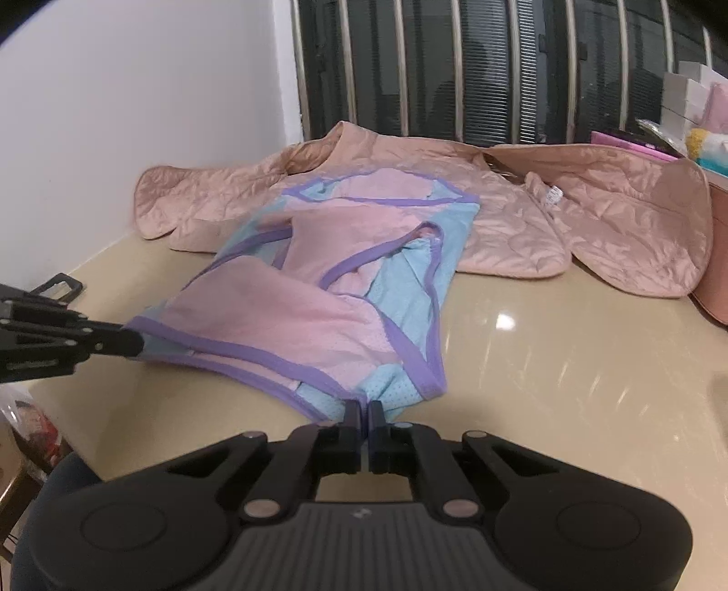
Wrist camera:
I want the one farther from the camera, the beige table seen at (546, 363) or the quilted pink jacket seen at (614, 218).
quilted pink jacket

I want the one farther from the camera, the white wall seen at (136, 113) or pixel (180, 412).
white wall seen at (136, 113)

I want the one farther from the camera, pixel (427, 166) or pixel (401, 300).
pixel (427, 166)

